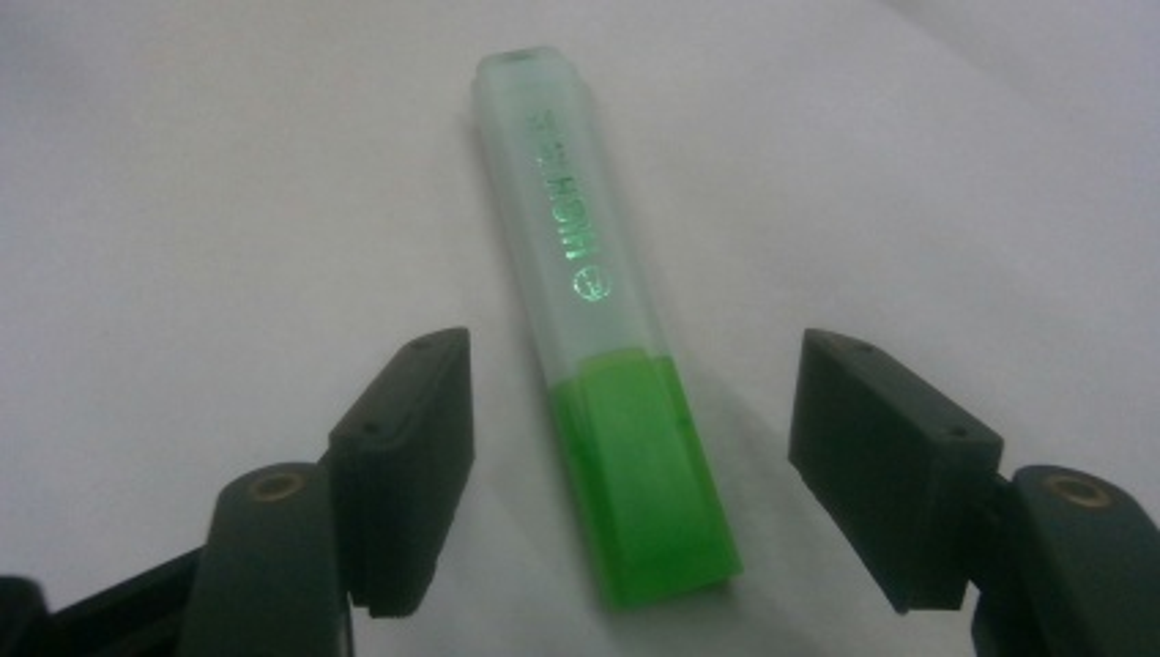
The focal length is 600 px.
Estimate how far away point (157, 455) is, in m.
0.113
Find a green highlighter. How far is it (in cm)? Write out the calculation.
Location: (595, 329)
Opposite edges: (535, 341), (650, 307)
Apparent size = √((650 − 535)² + (341 − 307)²) = 120 px
True size ≈ 2.3 cm
Depth = focal length × true size / apparent size = 600 × 2.3 / 120 = 11.5 cm
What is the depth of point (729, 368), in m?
0.123
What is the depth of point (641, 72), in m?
0.153
